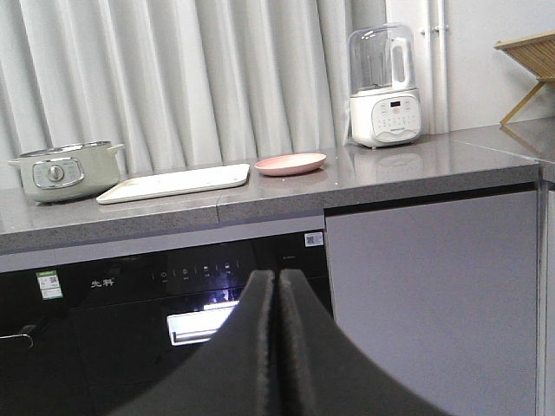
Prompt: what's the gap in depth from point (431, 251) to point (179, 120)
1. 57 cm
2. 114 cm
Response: 1

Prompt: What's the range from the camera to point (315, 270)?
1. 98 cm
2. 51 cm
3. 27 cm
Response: 1

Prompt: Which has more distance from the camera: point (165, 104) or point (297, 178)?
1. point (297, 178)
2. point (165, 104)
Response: 2

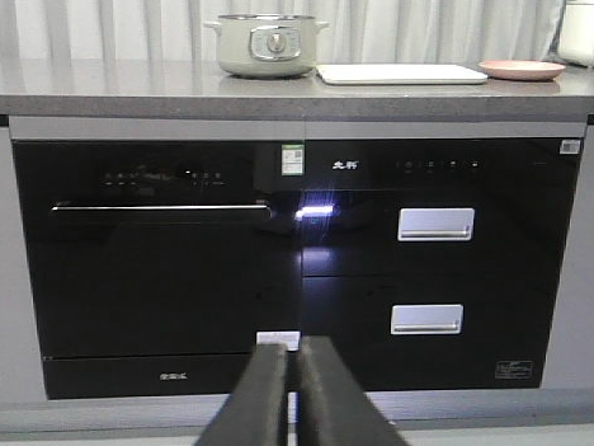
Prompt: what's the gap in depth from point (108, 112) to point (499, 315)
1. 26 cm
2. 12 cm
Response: 1

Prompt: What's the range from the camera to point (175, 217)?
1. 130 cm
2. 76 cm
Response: 1

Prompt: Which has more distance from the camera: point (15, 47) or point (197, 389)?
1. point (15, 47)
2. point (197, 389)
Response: 1

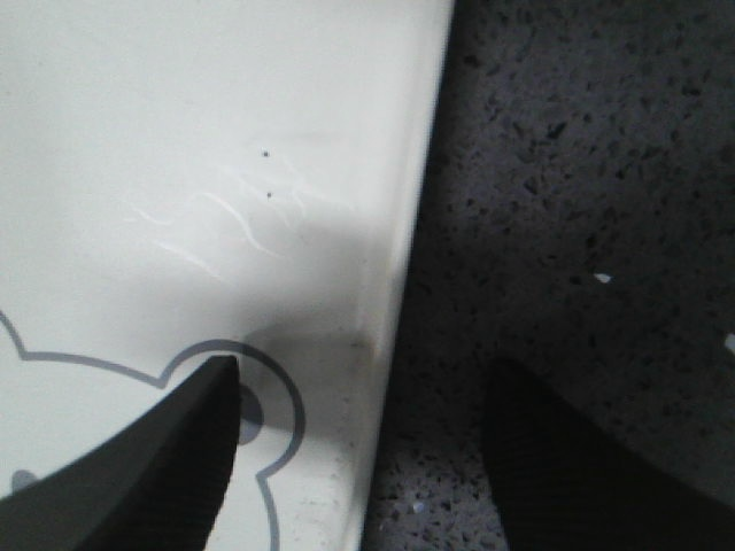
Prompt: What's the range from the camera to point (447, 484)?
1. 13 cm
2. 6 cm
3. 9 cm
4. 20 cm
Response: 1

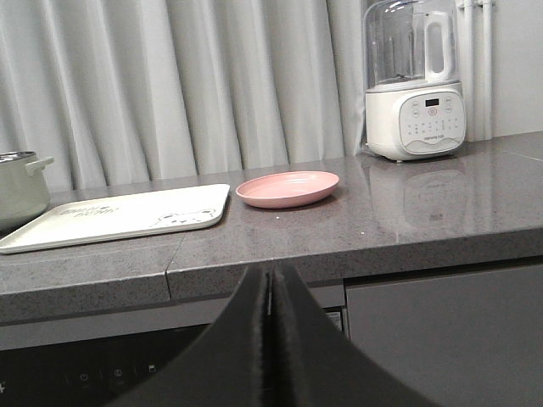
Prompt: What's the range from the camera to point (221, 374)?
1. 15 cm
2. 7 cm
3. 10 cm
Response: 2

